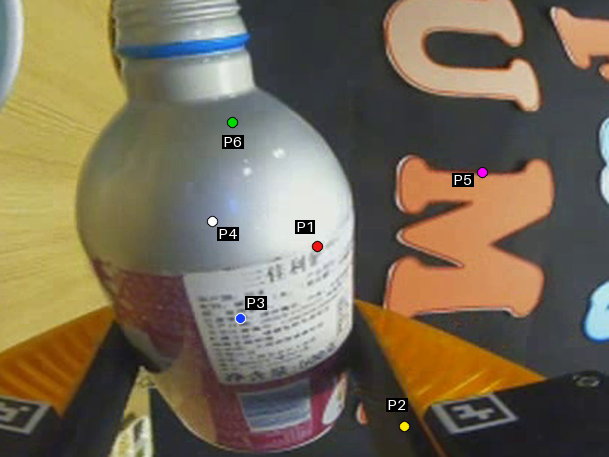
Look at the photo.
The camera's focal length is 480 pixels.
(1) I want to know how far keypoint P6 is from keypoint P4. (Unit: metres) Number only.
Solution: 0.023
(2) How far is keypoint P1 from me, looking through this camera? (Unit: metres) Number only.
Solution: 0.100
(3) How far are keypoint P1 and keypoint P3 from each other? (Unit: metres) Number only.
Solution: 0.024
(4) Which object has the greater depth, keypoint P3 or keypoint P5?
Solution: keypoint P5
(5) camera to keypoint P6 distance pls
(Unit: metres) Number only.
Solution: 0.093
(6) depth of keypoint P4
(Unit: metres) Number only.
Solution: 0.089
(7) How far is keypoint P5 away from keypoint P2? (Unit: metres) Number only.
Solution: 0.820
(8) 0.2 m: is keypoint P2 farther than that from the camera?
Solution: No.
